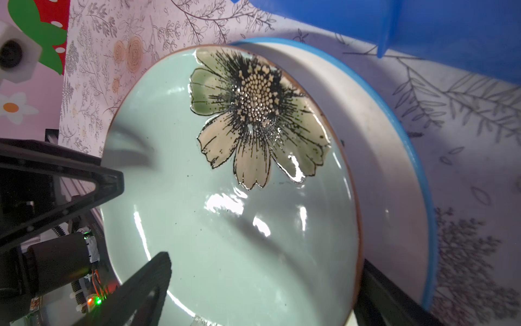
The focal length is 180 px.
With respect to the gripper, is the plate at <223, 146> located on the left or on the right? Left
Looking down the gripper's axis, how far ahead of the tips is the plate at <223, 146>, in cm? 5.2 centimeters
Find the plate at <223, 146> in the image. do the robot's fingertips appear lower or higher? Lower
